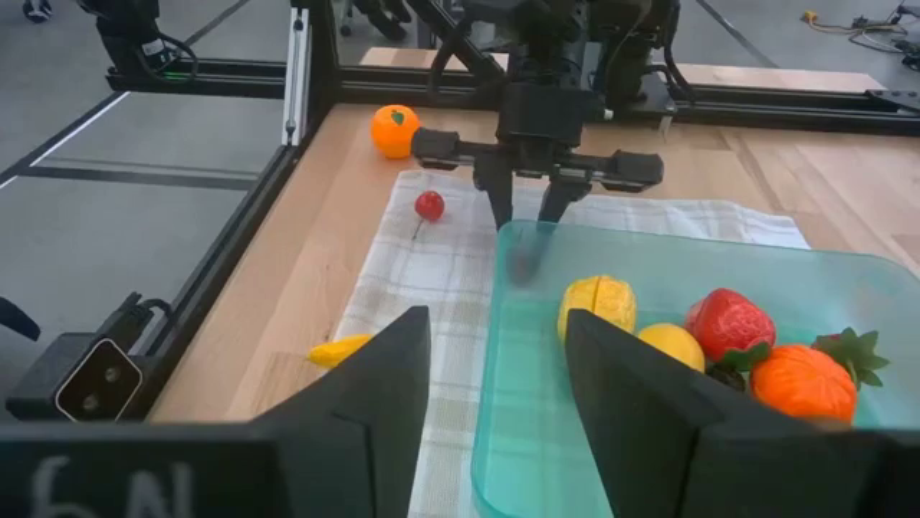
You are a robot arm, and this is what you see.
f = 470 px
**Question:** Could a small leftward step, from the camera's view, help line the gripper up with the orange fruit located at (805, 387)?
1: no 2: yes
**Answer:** 1: no

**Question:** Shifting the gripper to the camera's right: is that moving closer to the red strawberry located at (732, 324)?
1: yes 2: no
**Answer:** 1: yes

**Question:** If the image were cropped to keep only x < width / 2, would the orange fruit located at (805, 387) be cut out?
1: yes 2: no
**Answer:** 1: yes

